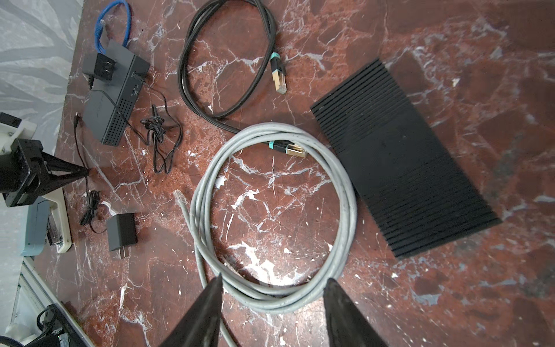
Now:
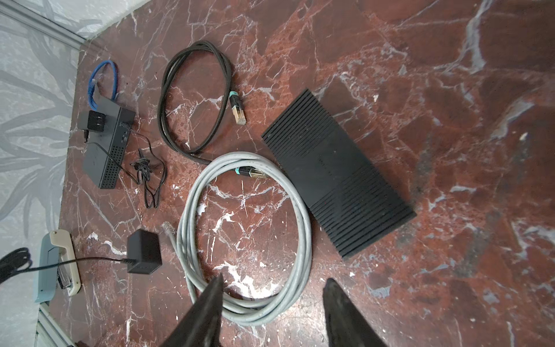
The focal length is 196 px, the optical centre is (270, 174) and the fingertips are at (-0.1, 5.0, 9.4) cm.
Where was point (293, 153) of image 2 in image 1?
[349, 131]
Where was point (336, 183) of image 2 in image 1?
[400, 174]
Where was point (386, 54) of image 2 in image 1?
[478, 31]
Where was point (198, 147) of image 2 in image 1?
[223, 112]
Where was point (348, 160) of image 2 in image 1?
[420, 149]
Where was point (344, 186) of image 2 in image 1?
[410, 179]
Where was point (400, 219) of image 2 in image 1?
[478, 225]
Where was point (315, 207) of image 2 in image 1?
[369, 197]
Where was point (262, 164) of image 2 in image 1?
[309, 139]
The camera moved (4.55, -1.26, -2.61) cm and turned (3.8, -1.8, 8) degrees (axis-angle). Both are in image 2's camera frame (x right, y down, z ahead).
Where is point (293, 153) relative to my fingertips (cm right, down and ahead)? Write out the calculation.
Same point in image 1: (349, 131)
Lens distortion: small
Without the rotation = (349, 131) rotated by (-3.8, 1.8, -8) degrees = (349, 133)
Parallax in x = 349 - 293 = 56 px
Pixels from centre = 349 - 270 = 79 px
Depth = (focal length × move right - pixels from centre × move ahead) / parallax = (196 × 4.55 - 79 × (-2.61)) / 56 = (891.8 - (-206.19)) / 56 = 1097.99 / 56 = 19.6 cm
Right of the camera = (x - centre x) × depth / focal length = (293 - 270) × 19.6 / 196 = 2.3 cm
Down from the camera = (y - centre y) × depth / focal length = (153 - 174) × 19.6 / 196 = -2.1 cm
Offset = (right, down, depth) - fingertips = (2.3, -2.1, 19.6) - (-0.1, 5.0, 9.4) = (2.4, -7.1, 10.2) cm
Between the fingers? no
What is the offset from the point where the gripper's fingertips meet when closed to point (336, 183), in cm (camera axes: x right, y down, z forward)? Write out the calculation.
Same point in image 1: (400, 174)
Lens distortion: small
Without the rotation = (400, 174) rotated by (-3.8, 1.8, -8) degrees = (409, 168)
Parallax in x = 409 - 336 = 73 px
Pixels from centre = 409 - 270 = 139 px
Depth = (focal length × move right - pixels from centre × move ahead) / parallax = (196 × 4.55 - 139 × (-2.61)) / 73 = (891.8 - (-362.79)) / 73 = 1254.59 / 73 = 17.2 cm
Right of the camera = (x - centre x) × depth / focal length = (336 - 270) × 17.2 / 196 = 5.8 cm
Down from the camera = (y - centre y) × depth / focal length = (183 - 174) × 17.2 / 196 = 0.8 cm
Offset = (right, down, depth) - fingertips = (5.8, 0.8, 17.2) - (-0.1, 5.0, 9.4) = (5.9, -4.2, 7.8) cm
Between the fingers? no
